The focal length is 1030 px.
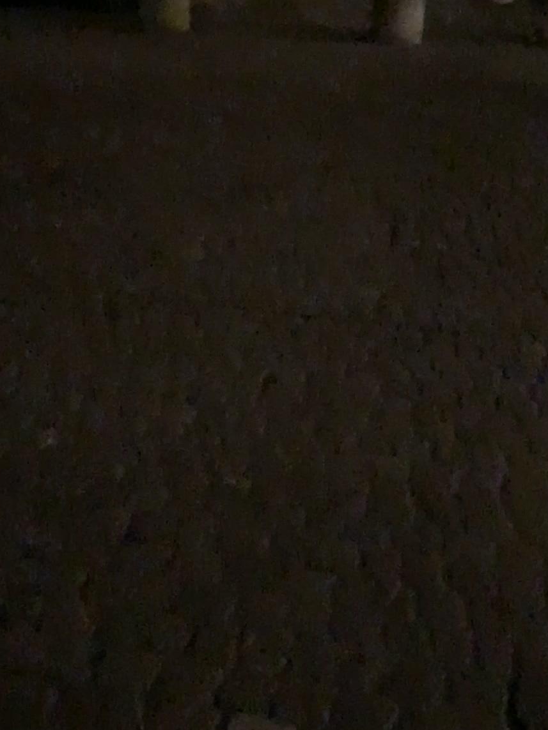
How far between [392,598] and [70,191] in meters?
3.05

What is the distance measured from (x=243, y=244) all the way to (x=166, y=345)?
39.1 inches

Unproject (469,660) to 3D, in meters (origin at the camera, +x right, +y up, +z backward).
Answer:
(0.34, -0.52, -1.80)

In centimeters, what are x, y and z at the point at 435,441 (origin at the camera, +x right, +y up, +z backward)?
(40, -19, -255)

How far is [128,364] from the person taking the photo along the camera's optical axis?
2884mm

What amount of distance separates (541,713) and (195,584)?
676 millimetres

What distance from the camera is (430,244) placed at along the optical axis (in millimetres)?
3997

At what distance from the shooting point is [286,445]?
2495 millimetres

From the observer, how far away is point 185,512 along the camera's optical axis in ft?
7.24

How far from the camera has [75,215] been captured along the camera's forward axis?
4197mm

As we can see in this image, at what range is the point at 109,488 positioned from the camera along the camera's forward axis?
89.8 inches

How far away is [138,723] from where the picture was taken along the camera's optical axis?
1.64m

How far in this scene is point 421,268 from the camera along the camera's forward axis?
3738 mm

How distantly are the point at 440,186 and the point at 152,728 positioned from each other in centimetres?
357

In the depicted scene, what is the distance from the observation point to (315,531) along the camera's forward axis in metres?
2.15

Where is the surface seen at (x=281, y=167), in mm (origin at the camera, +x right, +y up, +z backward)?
(39, 953, -4980)

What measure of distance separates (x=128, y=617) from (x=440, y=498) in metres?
0.78
